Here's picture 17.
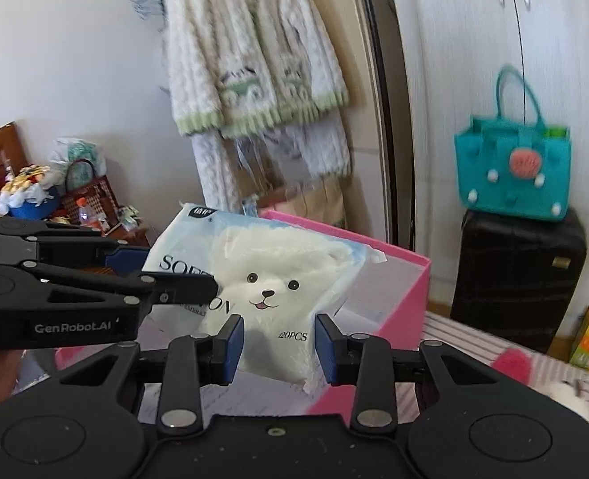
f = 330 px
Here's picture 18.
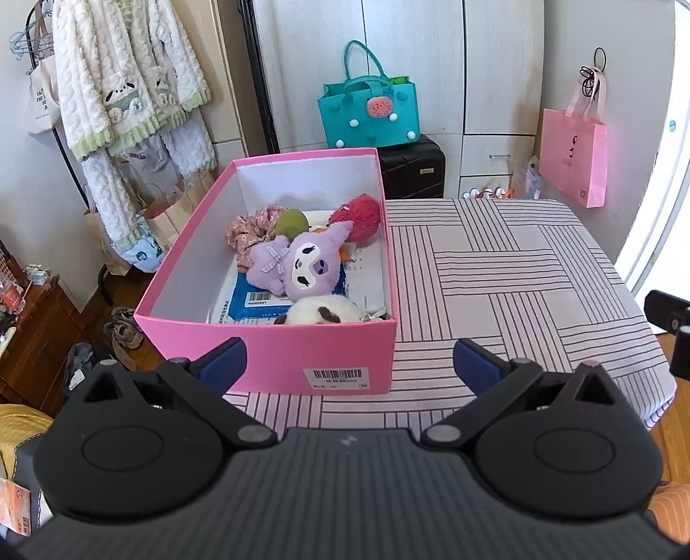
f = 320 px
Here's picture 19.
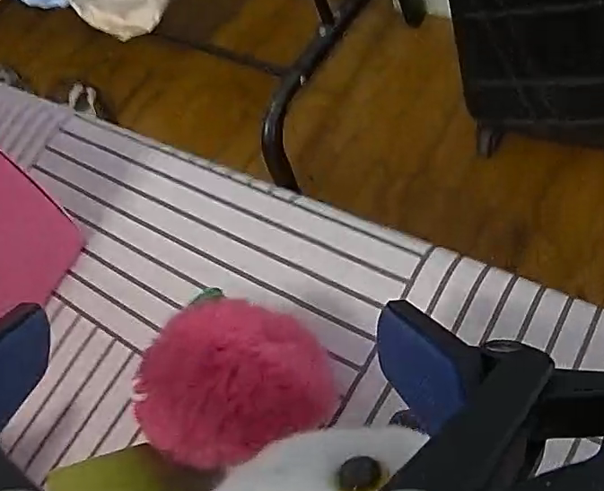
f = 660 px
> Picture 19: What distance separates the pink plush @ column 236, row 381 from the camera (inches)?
about 6.4 inches
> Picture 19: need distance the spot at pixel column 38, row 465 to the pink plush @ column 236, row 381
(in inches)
about 4.2 inches
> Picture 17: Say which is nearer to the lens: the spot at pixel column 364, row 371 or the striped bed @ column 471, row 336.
the spot at pixel column 364, row 371
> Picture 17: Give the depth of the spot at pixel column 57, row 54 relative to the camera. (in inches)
about 35.8 inches
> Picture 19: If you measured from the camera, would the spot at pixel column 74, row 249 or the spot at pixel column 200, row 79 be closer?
the spot at pixel column 74, row 249
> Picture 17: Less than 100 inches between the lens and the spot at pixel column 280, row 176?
yep
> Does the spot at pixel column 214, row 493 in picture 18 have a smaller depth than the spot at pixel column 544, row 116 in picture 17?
yep
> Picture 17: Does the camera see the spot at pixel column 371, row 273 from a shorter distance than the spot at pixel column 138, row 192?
yep
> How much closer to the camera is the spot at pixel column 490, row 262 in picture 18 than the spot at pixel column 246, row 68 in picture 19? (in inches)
30.7 inches
